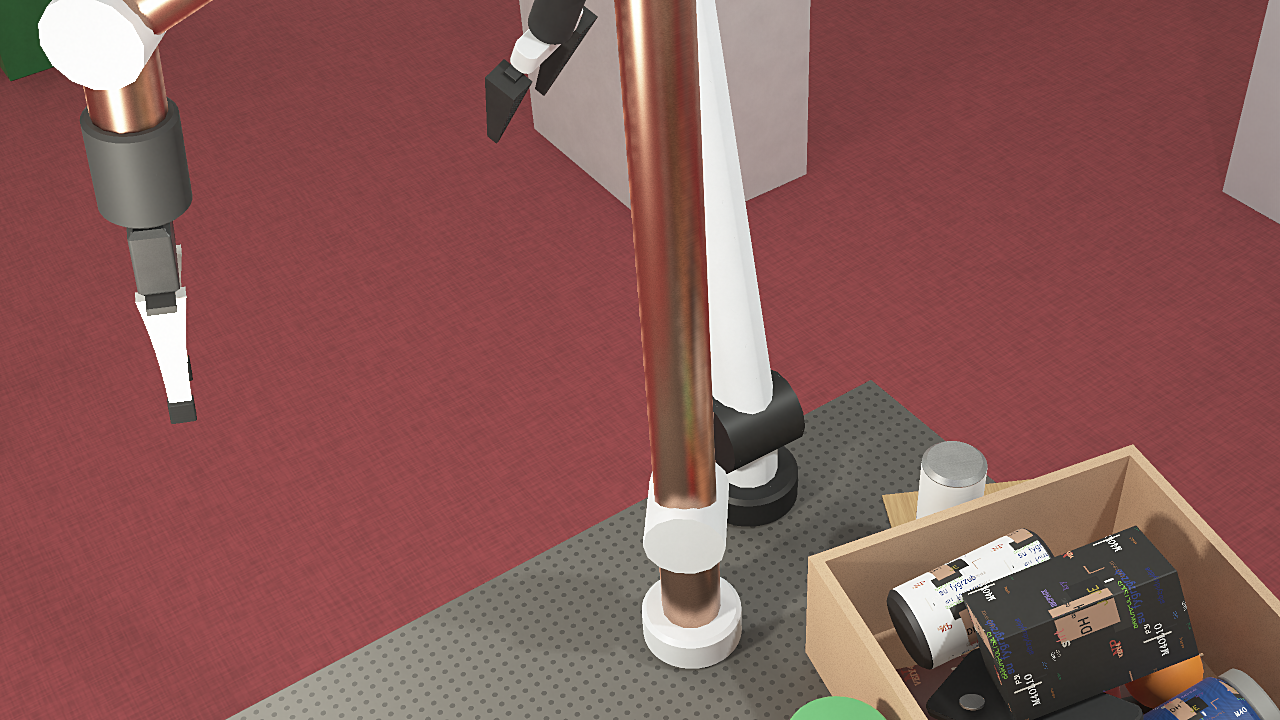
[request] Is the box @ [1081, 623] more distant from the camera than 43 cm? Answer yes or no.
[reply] yes
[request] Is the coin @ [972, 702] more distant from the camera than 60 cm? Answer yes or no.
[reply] yes
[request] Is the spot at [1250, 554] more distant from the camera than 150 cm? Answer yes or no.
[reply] yes
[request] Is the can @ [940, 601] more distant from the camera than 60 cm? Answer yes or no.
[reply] yes
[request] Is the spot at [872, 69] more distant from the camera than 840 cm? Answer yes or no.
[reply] no
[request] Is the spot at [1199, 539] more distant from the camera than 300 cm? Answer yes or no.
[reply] no
